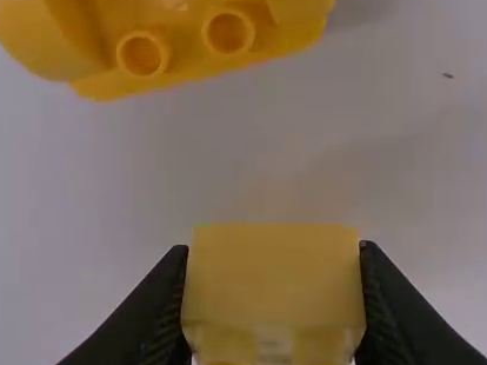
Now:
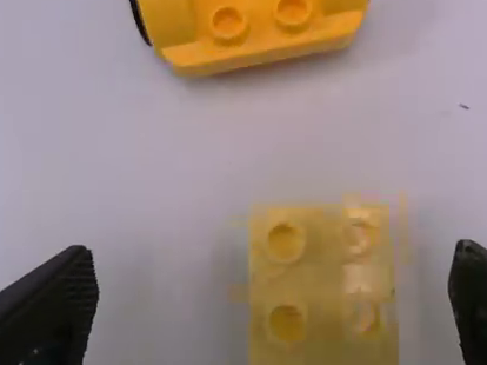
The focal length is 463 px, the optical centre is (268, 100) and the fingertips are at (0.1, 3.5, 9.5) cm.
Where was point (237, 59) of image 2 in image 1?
[163, 81]
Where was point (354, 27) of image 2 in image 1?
[316, 35]
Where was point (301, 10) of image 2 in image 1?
[241, 26]
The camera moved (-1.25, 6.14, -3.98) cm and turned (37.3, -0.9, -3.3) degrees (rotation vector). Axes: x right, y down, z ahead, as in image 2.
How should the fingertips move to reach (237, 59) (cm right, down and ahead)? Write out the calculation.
Same point in image 1: (163, 81)
Lens distortion: small
Corrected for the turn = (163, 81) rotated by (-37.3, 0.9, 3.3) degrees = (141, 415)
Disparity in y = 415 - 59 = 356 px
Pixels from centre = 415 - 100 = 315 px
Depth = (focal length * move down - pixels from centre * move ahead) / disparity = (463 * 6.14 - 315 * (-3.98)) / 356 = (2842.82 - (-1253.7)) / 356 = 4096.52 / 356 = 11.5 cm
Right of the camera = (x - centre x) * depth / focal length = (237 - 268) * 11.5 / 463 = -0.8 cm
Down from the camera = (y - centre y) * depth / focal length = (59 - 100) * 11.5 / 463 = -1.0 cm
From the fingertips = (right, down, depth) - fingertips = (-0.8, -1.0, 11.5) - (0.1, 3.5, 9.5) = (-0.9, -4.5, 2.0) cm
Between the fingers? no
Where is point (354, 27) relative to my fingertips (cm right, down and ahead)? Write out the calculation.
Same point in image 1: (316, 35)
Lens distortion: small
Corrected for the turn = (316, 35) rotated by (-37.3, 0.9, 3.3) degrees = (325, 364)
Disparity in y = 364 - 27 = 337 px
Pixels from centre = 364 - 100 = 264 px
Depth = (focal length * move down - pixels from centre * move ahead) / disparity = (463 * 6.14 - 264 * (-3.98)) / 337 = (2842.82 - (-1050.72)) / 337 = 3893.54 / 337 = 11.6 cm
Right of the camera = (x - centre x) * depth / focal length = (354 - 268) * 11.6 / 463 = 2.2 cm
Down from the camera = (y - centre y) * depth / focal length = (27 - 100) * 11.6 / 463 = -1.8 cm
From the fingertips = (right, down, depth) - fingertips = (2.2, -1.8, 11.6) - (0.1, 3.5, 9.5) = (2.1, -5.3, 2.1) cm
Between the fingers? no
